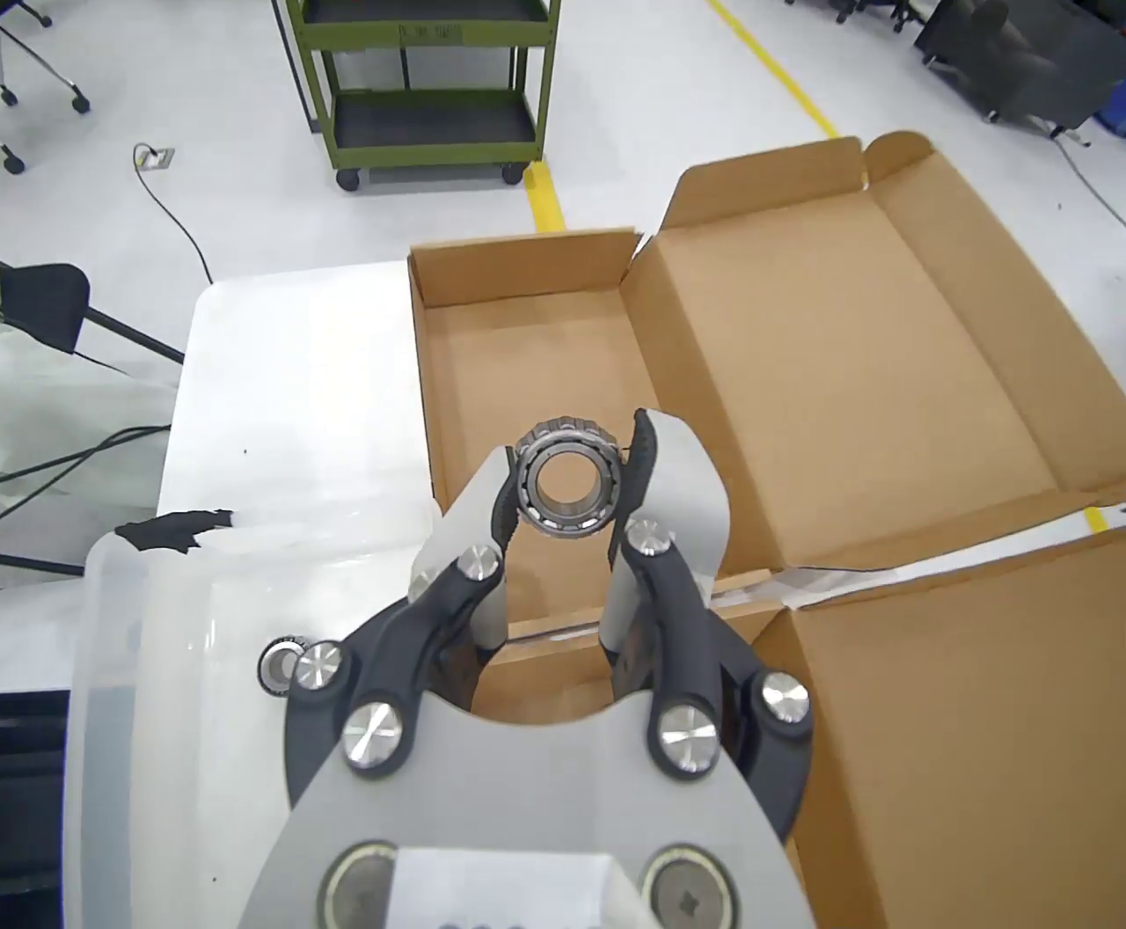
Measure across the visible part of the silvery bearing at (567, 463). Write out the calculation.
Physical size ≈ 3.6 cm
Edge pixels: (567, 417), (567, 538)
Apparent size = 538 − 417 = 121 px
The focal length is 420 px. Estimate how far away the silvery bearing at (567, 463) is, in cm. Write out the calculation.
Distance from the camera = focal length × physical size ÷ apparent size = 420 × 3.6 ÷ 121 = 12.5 cm
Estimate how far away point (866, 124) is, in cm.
168.4
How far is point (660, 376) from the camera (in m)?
0.373
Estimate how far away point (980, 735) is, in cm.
18.9
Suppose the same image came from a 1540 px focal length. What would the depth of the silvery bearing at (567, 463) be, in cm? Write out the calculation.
Distance from the camera = focal length × physical size ÷ apparent size = 1540 × 3.6 ÷ 121 = 45.8 cm
